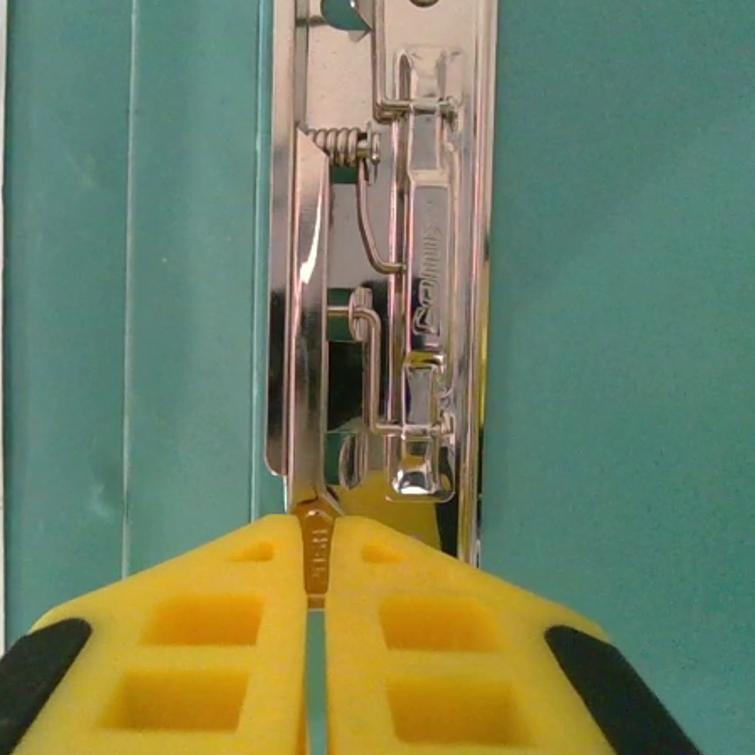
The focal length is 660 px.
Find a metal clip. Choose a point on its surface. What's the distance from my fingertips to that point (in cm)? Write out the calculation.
Where the fingertips would meet: pixel (319, 555), depth ≈ 9.5 cm
Metal clip: pixel (385, 98), depth ≈ 9.8 cm
Forward = object depth − fingertip depth = 9.8 − 9.5 = 0.3 cm
Right of the fingertips ≈ 1.0 cm
Down from the fingertips ≈ -6.7 cm
Total distance = √(forward² + right² + down²) = √(0.3² + 1.0² + (-6.7)²) = 6.8 cm
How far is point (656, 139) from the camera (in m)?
0.102
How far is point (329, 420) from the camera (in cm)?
9.9
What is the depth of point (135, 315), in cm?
10.1
